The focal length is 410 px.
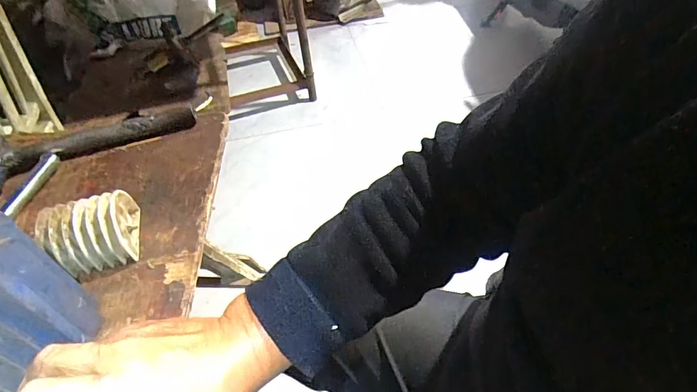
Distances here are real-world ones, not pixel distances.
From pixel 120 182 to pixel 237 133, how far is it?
3.485 ft

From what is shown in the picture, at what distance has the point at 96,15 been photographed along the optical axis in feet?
6.407

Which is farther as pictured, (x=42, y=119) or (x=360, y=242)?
(x=42, y=119)

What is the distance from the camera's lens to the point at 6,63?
3.228ft

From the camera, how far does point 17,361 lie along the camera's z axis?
1.028ft

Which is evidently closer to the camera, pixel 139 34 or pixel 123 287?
pixel 123 287

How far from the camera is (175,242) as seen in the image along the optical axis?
0.478 m

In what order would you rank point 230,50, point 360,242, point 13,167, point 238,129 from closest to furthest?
point 360,242
point 13,167
point 238,129
point 230,50

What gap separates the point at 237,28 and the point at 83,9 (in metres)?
0.706

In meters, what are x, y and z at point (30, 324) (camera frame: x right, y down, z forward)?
(-0.242, 0.098, 0.314)

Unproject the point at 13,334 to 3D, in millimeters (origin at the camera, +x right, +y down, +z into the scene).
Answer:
(-248, 102, 306)

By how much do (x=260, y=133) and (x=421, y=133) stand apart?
1009mm

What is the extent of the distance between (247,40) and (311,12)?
0.349 m

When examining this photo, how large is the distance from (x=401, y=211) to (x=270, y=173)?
1179mm

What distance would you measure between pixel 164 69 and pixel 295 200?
2.326 ft

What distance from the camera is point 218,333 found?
299mm

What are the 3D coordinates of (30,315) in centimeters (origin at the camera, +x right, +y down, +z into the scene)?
(-23.9, 9.0, 31.1)

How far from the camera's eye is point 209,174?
1.782ft

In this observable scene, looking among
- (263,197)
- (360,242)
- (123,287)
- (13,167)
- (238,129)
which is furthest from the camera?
(238,129)

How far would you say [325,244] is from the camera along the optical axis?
32.5 cm

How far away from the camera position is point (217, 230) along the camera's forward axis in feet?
4.274

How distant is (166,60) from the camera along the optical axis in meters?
1.523
